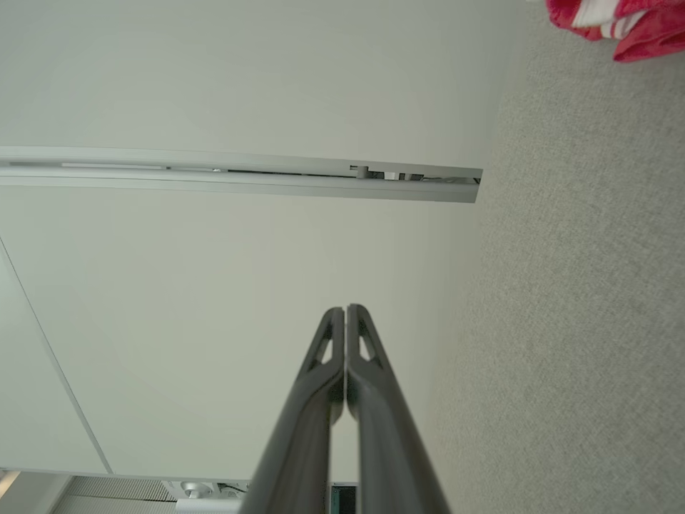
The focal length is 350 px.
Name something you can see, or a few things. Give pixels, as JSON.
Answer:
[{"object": "garment", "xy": [657, 25]}]

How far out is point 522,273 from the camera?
26.7 cm

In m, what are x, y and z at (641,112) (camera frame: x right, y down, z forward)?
(0.146, -0.071, 0.174)

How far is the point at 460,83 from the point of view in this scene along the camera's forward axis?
614 mm

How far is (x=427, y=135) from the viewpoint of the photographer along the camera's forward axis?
0.65 m

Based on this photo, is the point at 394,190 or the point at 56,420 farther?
the point at 56,420

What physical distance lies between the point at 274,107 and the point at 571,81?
1.656ft

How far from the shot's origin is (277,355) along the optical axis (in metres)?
0.84

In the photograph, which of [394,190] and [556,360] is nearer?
[556,360]

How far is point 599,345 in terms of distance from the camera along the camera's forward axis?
0.591 ft

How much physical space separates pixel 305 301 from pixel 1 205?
25.29 inches

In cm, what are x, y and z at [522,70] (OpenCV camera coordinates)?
(15.7, -16.2, 31.7)

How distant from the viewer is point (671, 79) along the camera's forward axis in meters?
0.16

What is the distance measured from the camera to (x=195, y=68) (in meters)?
0.61

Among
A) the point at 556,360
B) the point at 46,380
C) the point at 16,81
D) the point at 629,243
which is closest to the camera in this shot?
the point at 629,243

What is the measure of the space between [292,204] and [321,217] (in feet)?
0.20

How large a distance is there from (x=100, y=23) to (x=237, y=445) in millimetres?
994

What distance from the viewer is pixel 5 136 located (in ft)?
2.16
